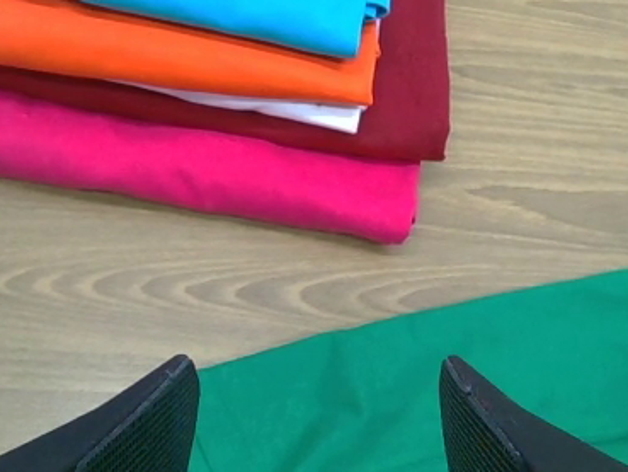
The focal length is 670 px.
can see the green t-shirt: yes
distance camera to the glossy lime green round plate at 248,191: no glossy lime green round plate in this image
